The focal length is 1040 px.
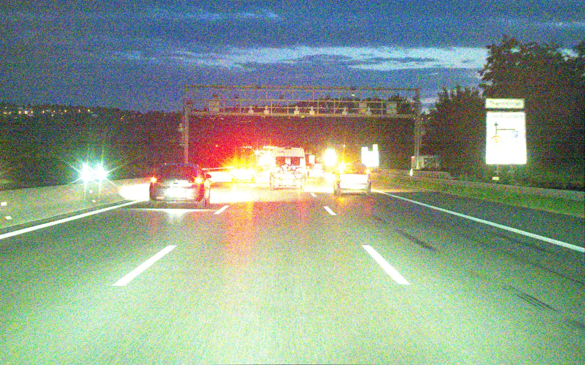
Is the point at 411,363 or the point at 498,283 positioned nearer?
the point at 411,363

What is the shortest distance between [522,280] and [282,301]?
3.89m

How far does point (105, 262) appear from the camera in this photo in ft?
50.6

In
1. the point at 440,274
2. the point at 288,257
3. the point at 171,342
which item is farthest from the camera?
the point at 288,257

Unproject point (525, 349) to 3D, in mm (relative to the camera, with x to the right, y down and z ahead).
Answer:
(1913, 1390, 8515)

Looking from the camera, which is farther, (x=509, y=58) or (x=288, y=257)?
(x=509, y=58)

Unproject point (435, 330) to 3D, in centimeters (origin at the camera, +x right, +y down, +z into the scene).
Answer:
(132, 137, 948)

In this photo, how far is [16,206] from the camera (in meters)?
23.8

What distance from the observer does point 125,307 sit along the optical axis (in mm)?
10714

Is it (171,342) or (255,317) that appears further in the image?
(255,317)

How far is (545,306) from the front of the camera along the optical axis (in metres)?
11.2

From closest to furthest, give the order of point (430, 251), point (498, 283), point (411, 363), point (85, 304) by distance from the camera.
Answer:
1. point (411, 363)
2. point (85, 304)
3. point (498, 283)
4. point (430, 251)

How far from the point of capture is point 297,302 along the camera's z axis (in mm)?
11158

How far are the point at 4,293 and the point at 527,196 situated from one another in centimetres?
3193

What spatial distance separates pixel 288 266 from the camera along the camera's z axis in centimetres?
1492

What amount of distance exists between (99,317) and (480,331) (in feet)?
11.8

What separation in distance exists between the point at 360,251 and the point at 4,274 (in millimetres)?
6305

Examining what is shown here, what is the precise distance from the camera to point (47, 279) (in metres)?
13.1

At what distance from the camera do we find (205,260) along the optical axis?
1589cm

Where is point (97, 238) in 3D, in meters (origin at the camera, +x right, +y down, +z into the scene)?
(-3.70, 1.14, 20.00)

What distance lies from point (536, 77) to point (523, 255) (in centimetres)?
4299

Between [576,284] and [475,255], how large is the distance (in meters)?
3.97

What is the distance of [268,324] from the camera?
32.2 ft
